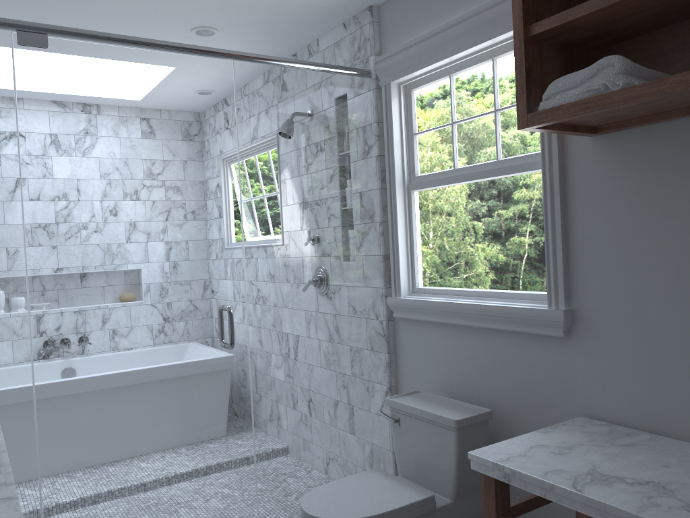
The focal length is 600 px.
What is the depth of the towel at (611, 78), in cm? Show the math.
Endpoints: (538, 108), (666, 73)
Actual span ≈ 38.0 cm
Span in the image = √((666 − 538)² + (108 − 73)²) = 133 px
Distance from the camera = focal length × actual span / span in the image = 600 × 38.0 / 133 = 171.4 cm
